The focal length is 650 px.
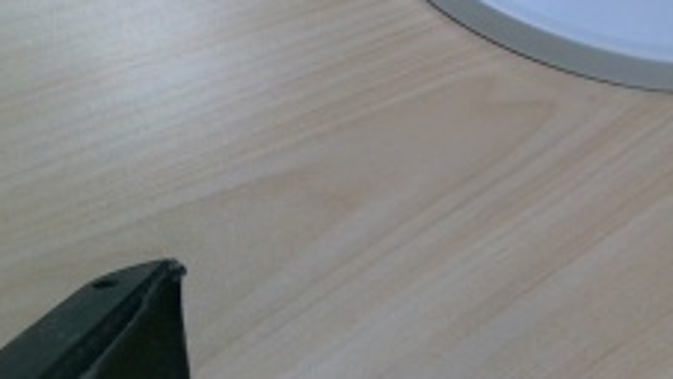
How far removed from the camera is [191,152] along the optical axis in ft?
0.637

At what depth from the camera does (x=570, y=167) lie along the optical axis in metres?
0.196

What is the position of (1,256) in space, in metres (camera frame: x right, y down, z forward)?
(-0.083, 0.017, 0.169)

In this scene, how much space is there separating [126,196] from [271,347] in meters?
0.062

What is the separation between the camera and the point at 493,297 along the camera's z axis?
0.164 metres

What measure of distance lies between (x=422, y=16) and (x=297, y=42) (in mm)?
49

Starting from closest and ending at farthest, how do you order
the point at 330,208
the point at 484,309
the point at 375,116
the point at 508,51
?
the point at 484,309 < the point at 330,208 < the point at 375,116 < the point at 508,51

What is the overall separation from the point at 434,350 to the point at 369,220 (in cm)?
4.3

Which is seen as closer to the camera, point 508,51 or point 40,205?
point 40,205

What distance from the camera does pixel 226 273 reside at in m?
0.167

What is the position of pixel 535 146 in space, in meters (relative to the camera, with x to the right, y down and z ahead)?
(0.063, -0.014, 0.201)

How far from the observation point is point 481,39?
0.235m

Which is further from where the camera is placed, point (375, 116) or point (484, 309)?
point (375, 116)

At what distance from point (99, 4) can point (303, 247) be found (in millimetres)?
125

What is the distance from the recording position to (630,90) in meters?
0.221

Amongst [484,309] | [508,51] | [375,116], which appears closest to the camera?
[484,309]

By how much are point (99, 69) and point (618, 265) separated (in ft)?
0.556

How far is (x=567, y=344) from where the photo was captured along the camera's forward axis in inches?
6.12

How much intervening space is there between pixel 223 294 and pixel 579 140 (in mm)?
122

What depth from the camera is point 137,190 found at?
0.184 meters

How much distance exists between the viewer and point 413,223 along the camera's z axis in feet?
0.590

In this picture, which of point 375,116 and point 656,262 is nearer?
point 656,262

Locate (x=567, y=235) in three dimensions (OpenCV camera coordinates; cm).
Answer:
(6.6, 1.3, 17.8)
